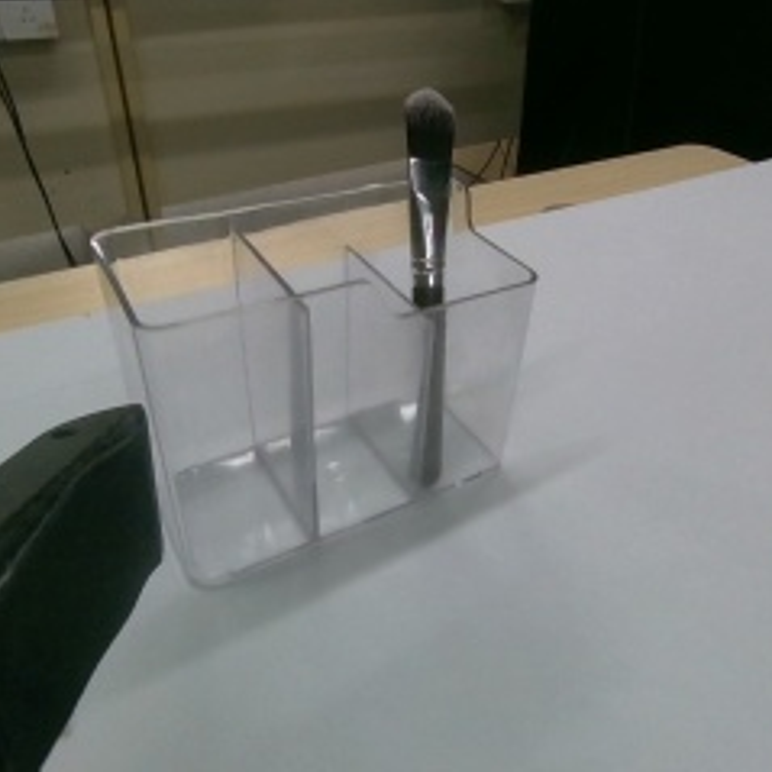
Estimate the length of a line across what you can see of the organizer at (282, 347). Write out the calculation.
True size ≈ 11.2 cm
Edges: (299, 203), (377, 516)
Apparent size = √((377 - 299)² + (516 - 203)²) = 323 px
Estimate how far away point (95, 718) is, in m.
0.192
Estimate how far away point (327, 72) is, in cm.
151.1
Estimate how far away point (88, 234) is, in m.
1.405
